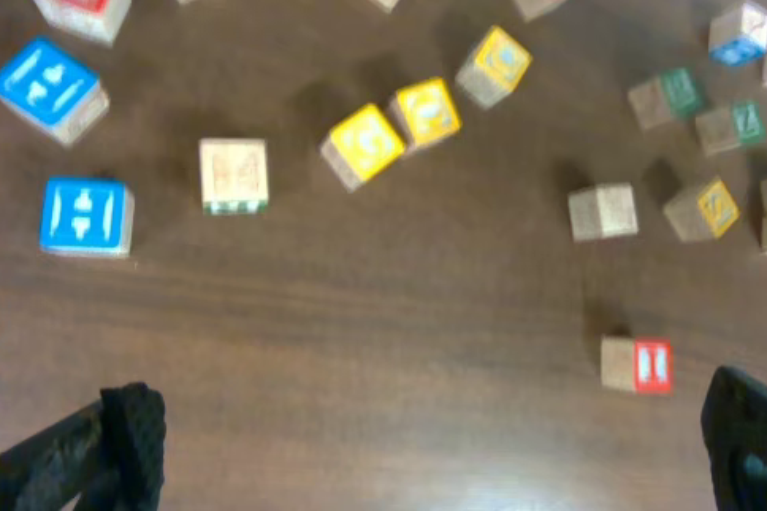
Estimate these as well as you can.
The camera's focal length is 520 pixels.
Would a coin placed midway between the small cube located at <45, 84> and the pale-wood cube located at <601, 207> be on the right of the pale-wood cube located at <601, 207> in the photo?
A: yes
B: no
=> B
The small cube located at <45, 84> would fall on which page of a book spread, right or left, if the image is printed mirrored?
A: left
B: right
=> B
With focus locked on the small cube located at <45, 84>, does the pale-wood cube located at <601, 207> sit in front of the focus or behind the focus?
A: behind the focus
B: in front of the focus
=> A
